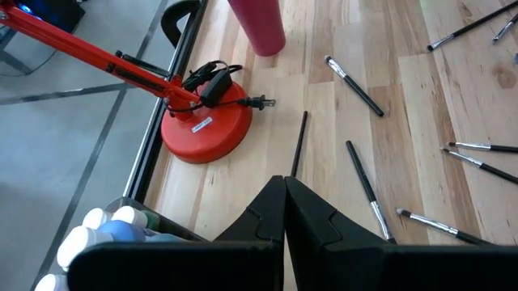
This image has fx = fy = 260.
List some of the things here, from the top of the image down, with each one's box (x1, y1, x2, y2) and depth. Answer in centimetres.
1. pink cup: [227, 0, 286, 57]; 39.3 cm
2. red desk lamp: [0, 0, 252, 163]; 38.1 cm
3. black makeup brush: [427, 1, 518, 52]; 35.5 cm
4. black makeup brush: [325, 56, 384, 117]; 39.5 cm
5. black makeup brush: [291, 111, 308, 177]; 33.2 cm
6. black makeup brush: [346, 141, 397, 244]; 29.1 cm
7. black makeup brush: [448, 142, 518, 153]; 27.5 cm
8. black makeup brush: [442, 149, 518, 184]; 26.9 cm
9. paint bottle: [112, 206, 159, 230]; 25.5 cm
10. paint bottle: [82, 208, 113, 230]; 26.3 cm
11. black makeup brush: [397, 209, 493, 245]; 24.6 cm
12. paint bottle: [98, 220, 157, 242]; 20.3 cm
13. paint bottle: [57, 226, 114, 272]; 17.8 cm

